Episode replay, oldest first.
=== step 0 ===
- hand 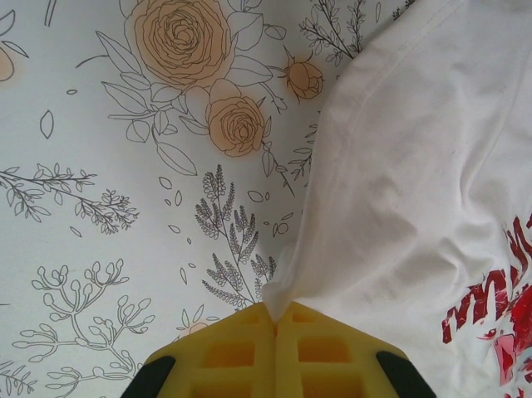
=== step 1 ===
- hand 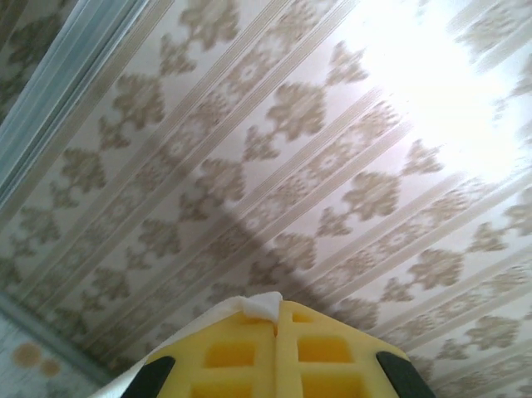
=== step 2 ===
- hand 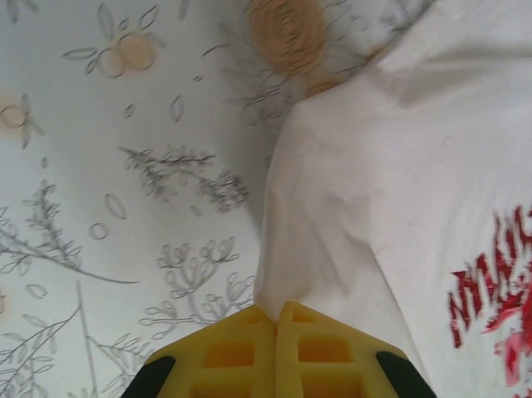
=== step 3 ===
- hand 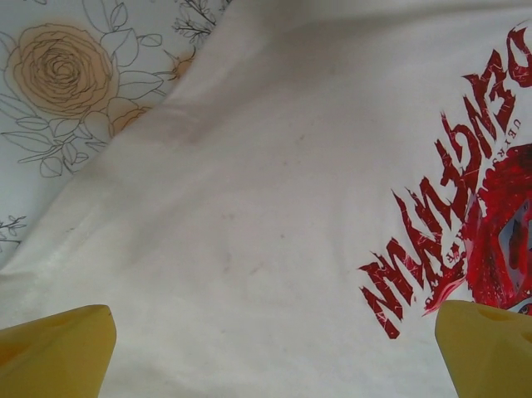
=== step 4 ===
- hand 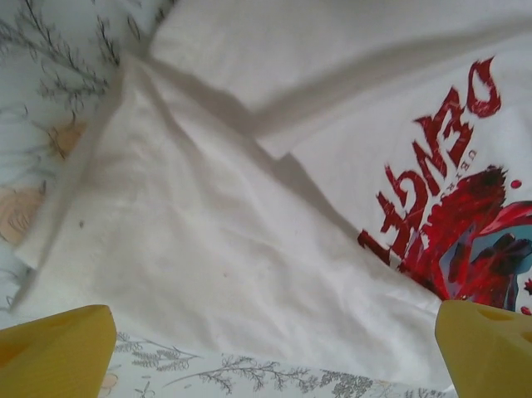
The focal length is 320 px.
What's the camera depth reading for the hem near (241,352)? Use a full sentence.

The depth of the hem near (241,352) is 8.5 inches.

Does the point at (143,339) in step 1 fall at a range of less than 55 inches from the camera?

yes

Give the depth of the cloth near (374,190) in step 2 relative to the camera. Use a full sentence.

The cloth near (374,190) in step 2 has a depth from the camera of 7.1 inches.

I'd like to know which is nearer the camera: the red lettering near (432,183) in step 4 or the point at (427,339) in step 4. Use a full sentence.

Of the red lettering near (432,183) in step 4 and the point at (427,339) in step 4, the camera is closer to the red lettering near (432,183) in step 4.

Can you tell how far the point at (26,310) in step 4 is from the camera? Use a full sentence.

The point at (26,310) in step 4 is at a depth of 5.6 inches.

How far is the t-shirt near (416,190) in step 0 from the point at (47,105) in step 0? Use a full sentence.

The distance from the t-shirt near (416,190) in step 0 to the point at (47,105) in step 0 is 7.4 inches.

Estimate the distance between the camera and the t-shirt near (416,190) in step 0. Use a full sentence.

The z-distance from the camera to the t-shirt near (416,190) in step 0 is 7.6 inches.

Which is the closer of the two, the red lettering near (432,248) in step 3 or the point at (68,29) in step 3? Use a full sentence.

Of the two, the red lettering near (432,248) in step 3 and the point at (68,29) in step 3, the one nearest the camera is the point at (68,29) in step 3.

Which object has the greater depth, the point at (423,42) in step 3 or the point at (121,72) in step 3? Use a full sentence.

Of the point at (423,42) in step 3 and the point at (121,72) in step 3, the one farther from the camera is the point at (423,42) in step 3.

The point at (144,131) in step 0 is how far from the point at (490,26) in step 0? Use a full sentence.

The real-world distance between the point at (490,26) in step 0 and the point at (144,131) in step 0 is approximately 8.0 inches.

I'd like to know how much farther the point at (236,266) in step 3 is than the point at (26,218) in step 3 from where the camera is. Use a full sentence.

Measured from the camera, the point at (236,266) in step 3 sits behind the point at (26,218) in step 3 by 1.6 inches.

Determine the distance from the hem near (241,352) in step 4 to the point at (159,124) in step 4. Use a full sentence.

The 3D distance between the hem near (241,352) in step 4 and the point at (159,124) in step 4 comes to 6.2 inches.

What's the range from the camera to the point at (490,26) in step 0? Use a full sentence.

The point at (490,26) in step 0 sits 7.4 inches from the camera.

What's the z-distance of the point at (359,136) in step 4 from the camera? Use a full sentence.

From the look of it, the point at (359,136) in step 4 is 7.7 inches from the camera.

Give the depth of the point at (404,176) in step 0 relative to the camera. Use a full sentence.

The camera sees the point at (404,176) in step 0 at a depth of 7.4 inches.

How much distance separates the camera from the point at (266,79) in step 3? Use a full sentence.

Measured from the camera, the point at (266,79) in step 3 is 6.8 inches away.

